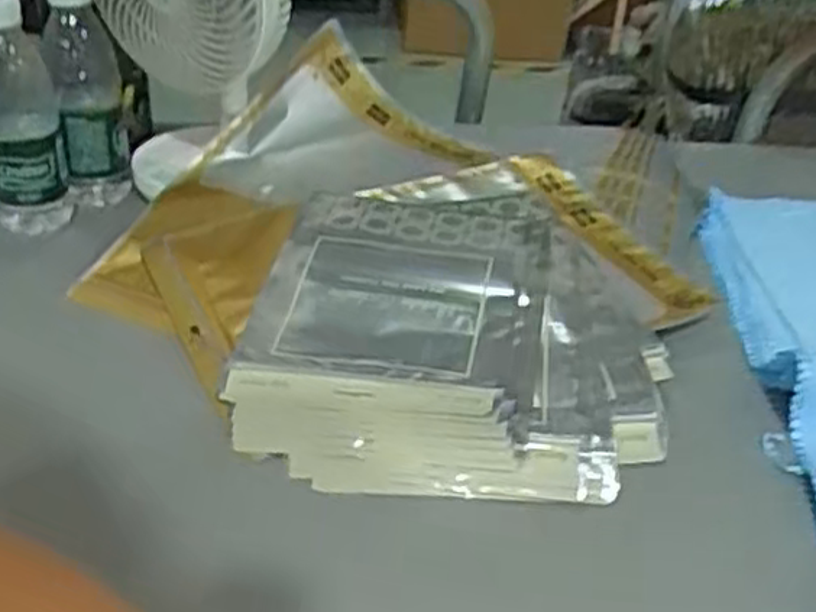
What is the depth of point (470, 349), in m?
0.647
